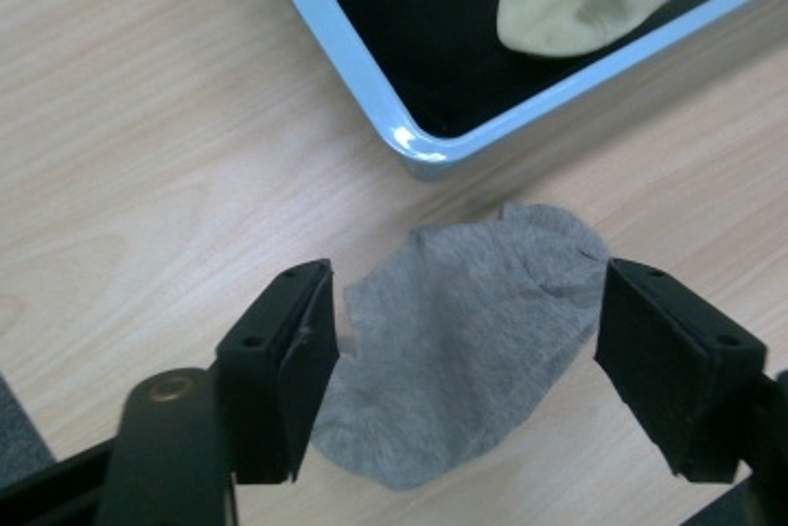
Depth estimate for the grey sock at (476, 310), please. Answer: Roughly 20.8 centimetres.
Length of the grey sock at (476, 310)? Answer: Somewhere around 15.6 centimetres.
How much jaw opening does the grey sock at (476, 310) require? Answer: Best guess: 9.4 centimetres.
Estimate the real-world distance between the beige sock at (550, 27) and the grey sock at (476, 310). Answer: 12.6 centimetres
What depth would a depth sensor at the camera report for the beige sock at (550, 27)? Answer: About 20.2 centimetres from the camera.
